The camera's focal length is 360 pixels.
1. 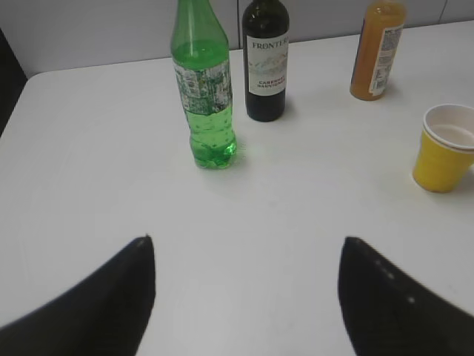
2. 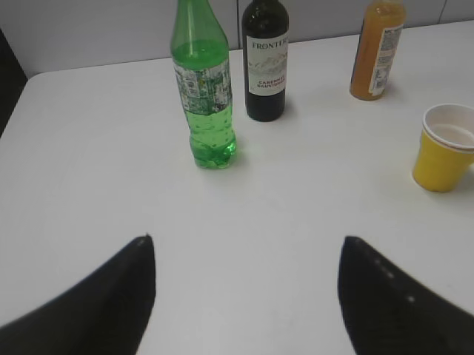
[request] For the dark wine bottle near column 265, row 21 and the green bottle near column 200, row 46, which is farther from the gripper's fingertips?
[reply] dark wine bottle
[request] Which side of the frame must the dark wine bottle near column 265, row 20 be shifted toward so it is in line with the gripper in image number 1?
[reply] left
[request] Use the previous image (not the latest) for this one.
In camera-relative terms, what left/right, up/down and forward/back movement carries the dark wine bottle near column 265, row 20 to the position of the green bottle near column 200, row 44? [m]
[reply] 0.070 left, 0.053 down and 0.072 back
